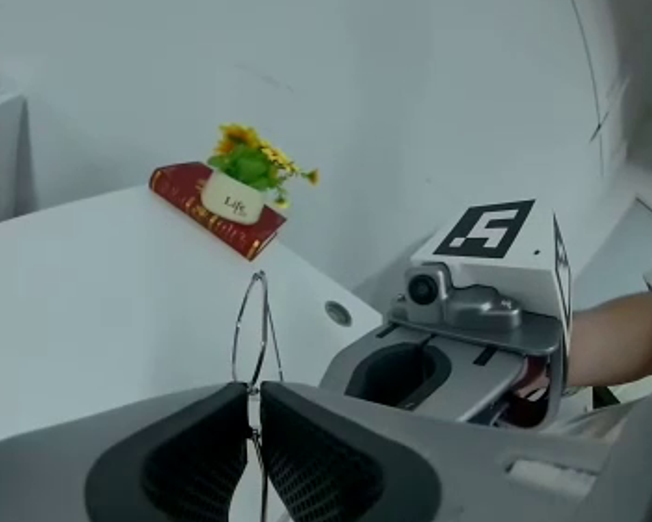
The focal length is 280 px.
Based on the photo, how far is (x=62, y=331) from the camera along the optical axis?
0.216 meters

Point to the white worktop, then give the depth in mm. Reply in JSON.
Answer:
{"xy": [71, 303], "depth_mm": 243}

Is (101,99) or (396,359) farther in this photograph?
(101,99)

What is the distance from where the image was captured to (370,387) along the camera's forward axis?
0.150m

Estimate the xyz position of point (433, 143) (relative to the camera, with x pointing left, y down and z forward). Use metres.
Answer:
(-0.407, -0.417, 0.986)

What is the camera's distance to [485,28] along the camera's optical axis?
29.40 inches

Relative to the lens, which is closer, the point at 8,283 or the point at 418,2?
the point at 8,283

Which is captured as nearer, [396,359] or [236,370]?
[396,359]

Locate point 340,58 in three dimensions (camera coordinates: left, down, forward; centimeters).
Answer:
(-6.2, -52.7, 64.6)

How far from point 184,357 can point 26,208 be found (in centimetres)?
71.6

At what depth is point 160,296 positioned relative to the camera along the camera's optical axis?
0.343 metres

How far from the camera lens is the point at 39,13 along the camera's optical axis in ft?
0.838

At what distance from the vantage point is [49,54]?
1.052ft

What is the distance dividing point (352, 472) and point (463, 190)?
1383 millimetres

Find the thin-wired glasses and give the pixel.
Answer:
(253, 320)

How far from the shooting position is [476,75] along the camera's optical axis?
85.9 centimetres

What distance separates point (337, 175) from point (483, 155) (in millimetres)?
723

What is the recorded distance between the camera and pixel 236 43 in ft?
1.694

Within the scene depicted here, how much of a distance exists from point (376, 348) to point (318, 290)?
0.453 meters
